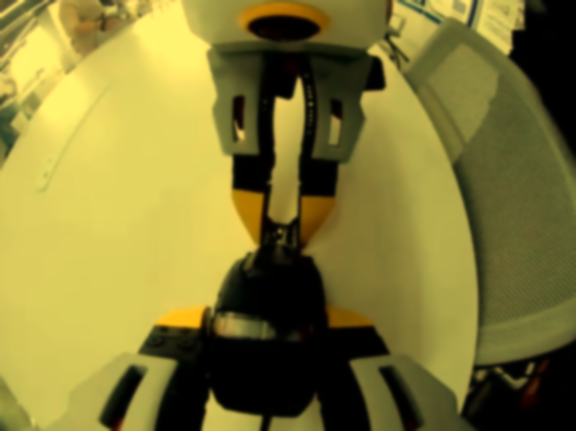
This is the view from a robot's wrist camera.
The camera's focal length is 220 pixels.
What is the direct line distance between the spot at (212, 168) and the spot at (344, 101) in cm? Best guess: 14.5 centimeters.
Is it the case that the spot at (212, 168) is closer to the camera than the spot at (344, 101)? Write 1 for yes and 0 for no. 0
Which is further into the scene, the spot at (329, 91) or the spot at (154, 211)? It's the spot at (154, 211).
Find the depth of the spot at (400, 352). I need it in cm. Estimated at 13.5 centimeters.
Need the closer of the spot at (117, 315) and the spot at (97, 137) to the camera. Should be the spot at (117, 315).
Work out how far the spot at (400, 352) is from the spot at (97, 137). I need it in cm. approx 46.5 centimeters
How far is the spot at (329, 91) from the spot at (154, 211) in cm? ~18.0 centimeters
